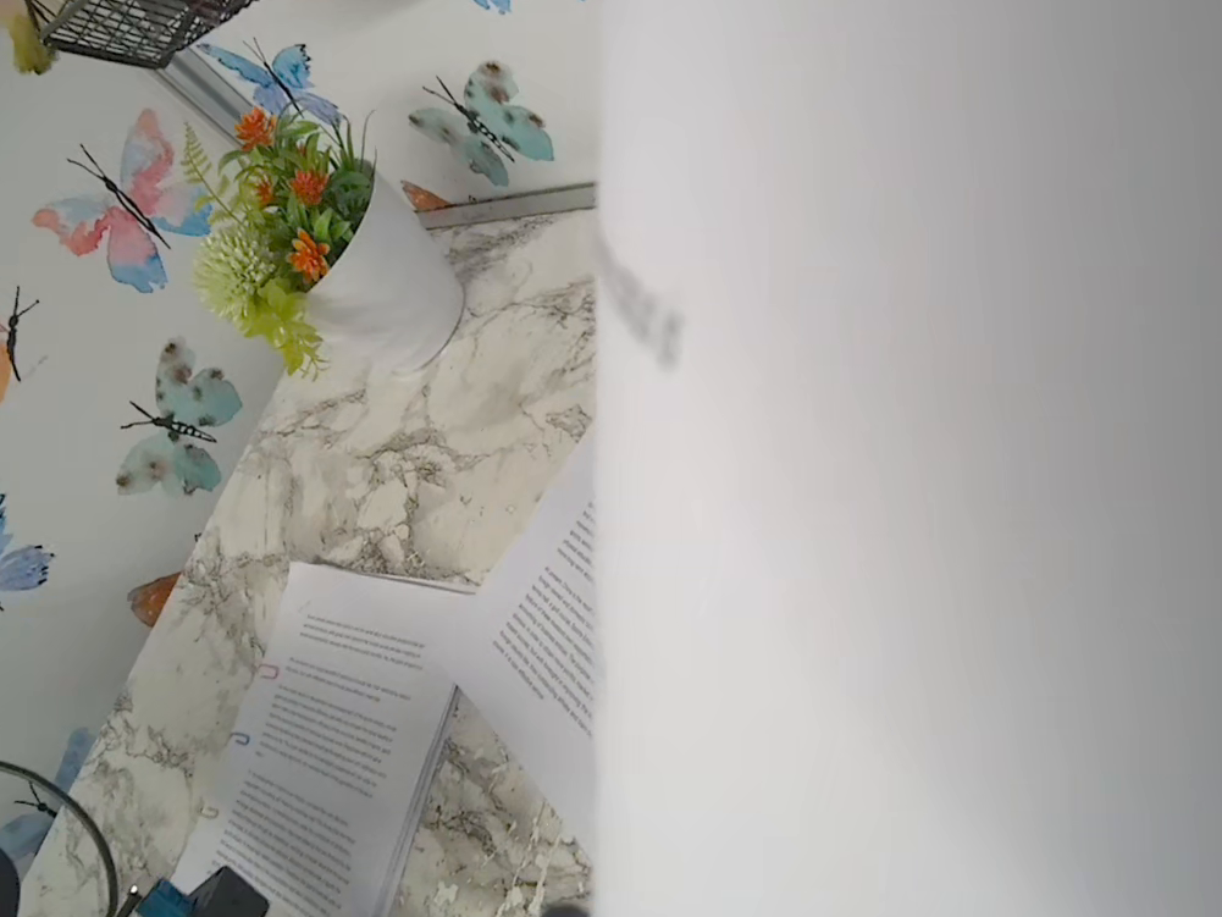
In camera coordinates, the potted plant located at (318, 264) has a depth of 564 millimetres.
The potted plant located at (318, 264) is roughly 157 millimetres across.
